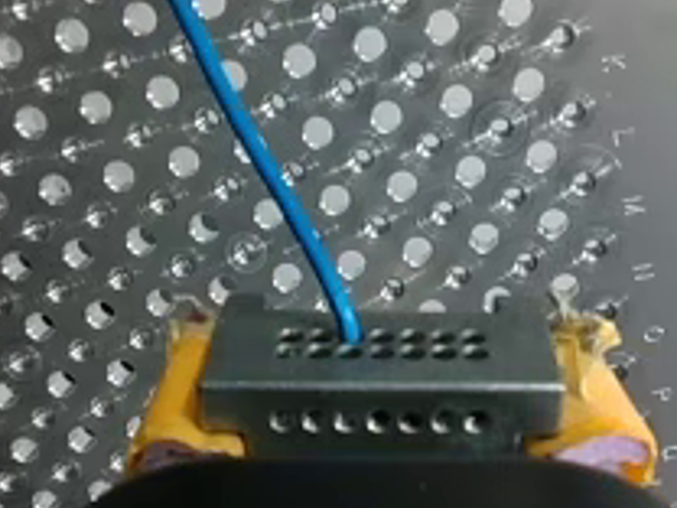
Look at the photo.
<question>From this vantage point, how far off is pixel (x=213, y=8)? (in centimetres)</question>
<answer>29.8 centimetres.</answer>
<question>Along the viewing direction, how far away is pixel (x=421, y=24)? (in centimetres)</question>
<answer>29.5 centimetres.</answer>
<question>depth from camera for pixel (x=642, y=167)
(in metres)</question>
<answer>0.299 metres.</answer>
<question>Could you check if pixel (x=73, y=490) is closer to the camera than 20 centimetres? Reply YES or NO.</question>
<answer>NO.</answer>
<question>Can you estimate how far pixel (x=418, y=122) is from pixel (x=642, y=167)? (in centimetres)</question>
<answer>7.0 centimetres.</answer>
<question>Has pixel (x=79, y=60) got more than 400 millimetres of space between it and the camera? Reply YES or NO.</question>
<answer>NO.</answer>
